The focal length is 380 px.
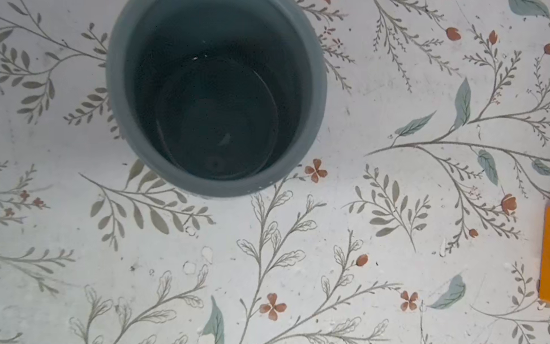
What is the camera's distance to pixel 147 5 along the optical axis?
14.0 cm

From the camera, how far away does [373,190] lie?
225mm

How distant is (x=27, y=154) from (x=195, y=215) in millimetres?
85

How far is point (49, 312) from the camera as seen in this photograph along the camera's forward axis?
7.57 inches

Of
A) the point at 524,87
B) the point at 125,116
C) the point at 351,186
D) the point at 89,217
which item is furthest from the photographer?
the point at 524,87

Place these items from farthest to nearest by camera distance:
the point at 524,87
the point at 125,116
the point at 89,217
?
the point at 524,87 > the point at 89,217 > the point at 125,116

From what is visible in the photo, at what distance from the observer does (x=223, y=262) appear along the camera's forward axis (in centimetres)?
20.8

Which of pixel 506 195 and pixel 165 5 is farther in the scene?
pixel 506 195

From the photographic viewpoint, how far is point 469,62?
241mm

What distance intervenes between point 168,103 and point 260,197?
0.212 feet

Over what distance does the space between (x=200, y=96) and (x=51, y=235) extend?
0.099 meters

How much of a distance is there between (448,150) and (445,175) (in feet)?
0.049

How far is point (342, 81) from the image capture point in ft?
0.746

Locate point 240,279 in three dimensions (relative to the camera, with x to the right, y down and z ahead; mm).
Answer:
(-19, 57, 208)

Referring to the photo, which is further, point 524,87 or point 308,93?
point 524,87

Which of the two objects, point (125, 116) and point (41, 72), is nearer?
point (125, 116)

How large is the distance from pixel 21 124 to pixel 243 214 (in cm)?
11.5

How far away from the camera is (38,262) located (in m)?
0.194

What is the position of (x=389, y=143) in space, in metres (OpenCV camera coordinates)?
(0.068, -0.014, 0.229)

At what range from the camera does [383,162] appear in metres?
0.227

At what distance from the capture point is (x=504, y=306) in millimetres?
232

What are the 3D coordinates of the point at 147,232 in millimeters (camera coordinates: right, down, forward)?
(-66, 31, 203)

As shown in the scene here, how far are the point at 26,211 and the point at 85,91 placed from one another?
0.063m
